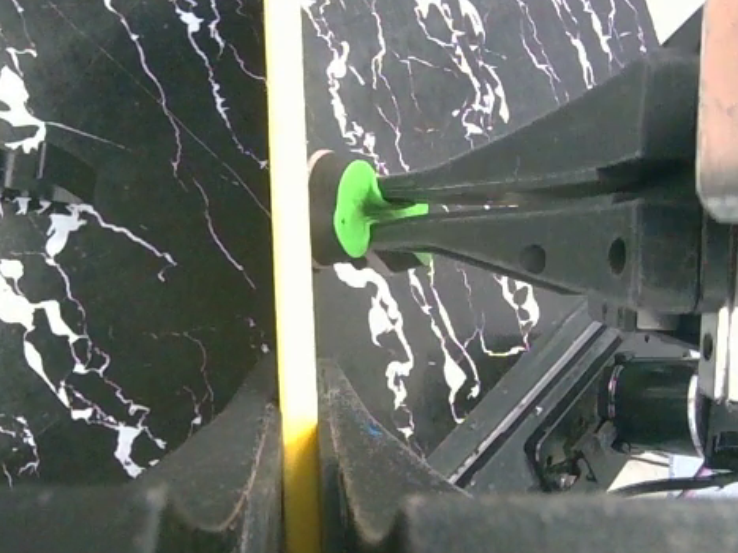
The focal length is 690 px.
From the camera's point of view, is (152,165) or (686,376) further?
(686,376)

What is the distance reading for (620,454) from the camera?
1.547 feet

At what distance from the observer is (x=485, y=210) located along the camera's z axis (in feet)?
0.628

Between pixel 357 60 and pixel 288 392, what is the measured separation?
0.281m

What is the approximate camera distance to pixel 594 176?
0.157m

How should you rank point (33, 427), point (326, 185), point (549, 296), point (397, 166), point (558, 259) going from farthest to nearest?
point (549, 296)
point (397, 166)
point (33, 427)
point (326, 185)
point (558, 259)

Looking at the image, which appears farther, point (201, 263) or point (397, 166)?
point (397, 166)

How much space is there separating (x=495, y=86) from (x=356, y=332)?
0.189 m

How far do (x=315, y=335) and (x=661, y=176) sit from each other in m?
0.199

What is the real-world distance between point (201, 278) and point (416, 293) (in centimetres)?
12.7

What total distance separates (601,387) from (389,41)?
26.4 cm

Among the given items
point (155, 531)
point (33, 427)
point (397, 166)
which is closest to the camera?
point (155, 531)

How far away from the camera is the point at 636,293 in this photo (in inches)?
5.57

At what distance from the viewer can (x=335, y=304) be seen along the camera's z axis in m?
0.332

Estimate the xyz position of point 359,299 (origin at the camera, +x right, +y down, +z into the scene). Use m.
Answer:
(-0.005, 0.011, 0.341)

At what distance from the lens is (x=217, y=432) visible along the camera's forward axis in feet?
0.320

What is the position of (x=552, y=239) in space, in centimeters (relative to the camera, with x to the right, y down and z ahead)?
(4.4, -0.9, 16.9)

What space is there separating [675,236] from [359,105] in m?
0.237

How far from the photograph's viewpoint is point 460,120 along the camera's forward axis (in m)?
0.404

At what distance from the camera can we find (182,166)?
28.4cm

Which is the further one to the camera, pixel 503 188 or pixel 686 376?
pixel 686 376

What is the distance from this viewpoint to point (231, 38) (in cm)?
30.5

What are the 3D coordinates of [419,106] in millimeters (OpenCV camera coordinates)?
(27, -93, 382)
